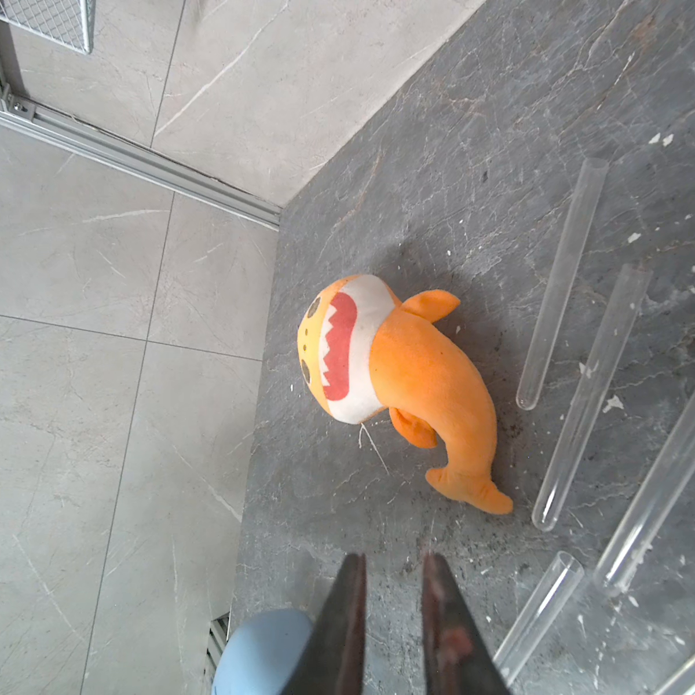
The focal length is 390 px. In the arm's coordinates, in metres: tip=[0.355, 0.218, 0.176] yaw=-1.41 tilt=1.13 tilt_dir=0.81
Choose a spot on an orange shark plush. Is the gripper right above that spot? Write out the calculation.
Orange shark plush: pixel (405, 372)
Spot straight below the gripper: (660, 536)
Offset right in the picture ≈ -0.119 m
Offset up in the picture ≈ 0.092 m
Picture right, in the arm's axes = (cos(yaw), sin(yaw)) = (cos(-1.41), sin(-1.41)) = (0.160, -0.987)
Picture up, in the arm's axes = (-sin(yaw), cos(yaw)) = (0.987, 0.160)
Move = offset right × picture right + offset up × picture up = -0.119 × (0.160, -0.987) + 0.092 × (0.987, 0.160) = (0.072, 0.132) m
Goal = tip + move = (0.355, 0.218) + (0.072, 0.132) = (0.427, 0.350) m
Length of the move = √(0.072² + 0.132²) = 0.150 m
Lined up (within 0.02 m)? 0.150 ≥ 0.02, so no
